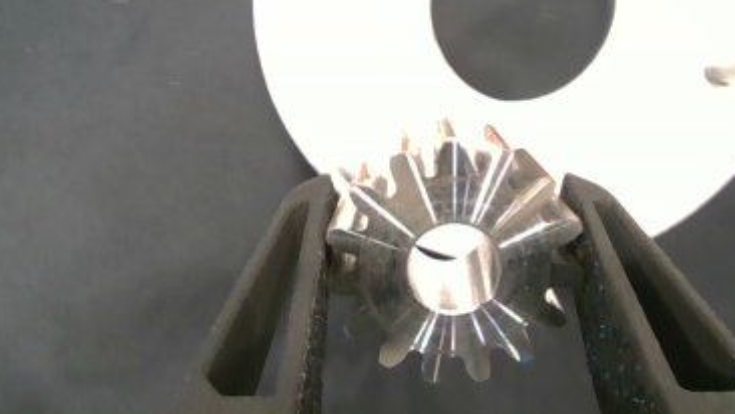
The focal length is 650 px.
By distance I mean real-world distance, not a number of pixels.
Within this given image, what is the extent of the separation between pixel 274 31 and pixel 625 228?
106 mm

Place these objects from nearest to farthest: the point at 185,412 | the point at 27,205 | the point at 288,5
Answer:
the point at 185,412 < the point at 288,5 < the point at 27,205

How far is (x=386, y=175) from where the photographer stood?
0.353 feet

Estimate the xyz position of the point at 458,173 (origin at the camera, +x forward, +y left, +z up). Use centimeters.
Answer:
(10.4, -1.5, 0.5)

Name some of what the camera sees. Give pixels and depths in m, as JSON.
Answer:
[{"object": "white disc", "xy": [334, 3], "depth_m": 0.169}]

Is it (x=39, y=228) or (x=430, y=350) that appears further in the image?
(x=39, y=228)

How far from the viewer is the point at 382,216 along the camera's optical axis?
105mm

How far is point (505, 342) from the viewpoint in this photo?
0.11 m

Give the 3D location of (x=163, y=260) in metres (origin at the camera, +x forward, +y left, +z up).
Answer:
(0.191, 0.059, -0.016)

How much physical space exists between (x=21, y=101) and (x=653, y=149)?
0.575 ft

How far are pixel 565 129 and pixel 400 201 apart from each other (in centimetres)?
8.0

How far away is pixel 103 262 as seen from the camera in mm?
194

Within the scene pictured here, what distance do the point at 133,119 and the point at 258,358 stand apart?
120 mm

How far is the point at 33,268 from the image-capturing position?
0.644ft

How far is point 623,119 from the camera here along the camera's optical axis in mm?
166

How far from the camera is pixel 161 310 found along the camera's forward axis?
194mm

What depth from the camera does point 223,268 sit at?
0.19 m

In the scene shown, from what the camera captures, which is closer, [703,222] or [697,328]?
[697,328]
